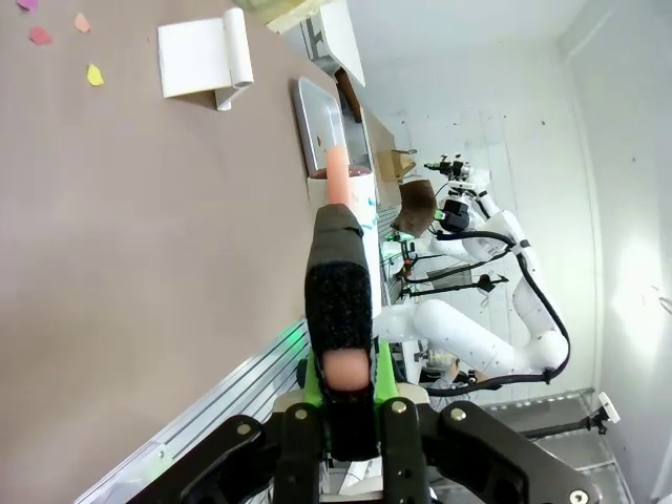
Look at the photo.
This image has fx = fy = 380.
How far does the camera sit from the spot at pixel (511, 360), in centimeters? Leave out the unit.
92.8
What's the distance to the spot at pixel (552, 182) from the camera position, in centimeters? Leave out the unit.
334.7
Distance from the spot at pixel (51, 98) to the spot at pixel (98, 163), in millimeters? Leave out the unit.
80
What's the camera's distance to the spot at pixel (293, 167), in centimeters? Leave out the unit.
74.3
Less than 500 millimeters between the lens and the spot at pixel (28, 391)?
yes
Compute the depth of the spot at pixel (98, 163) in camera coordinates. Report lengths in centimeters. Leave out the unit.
29.3
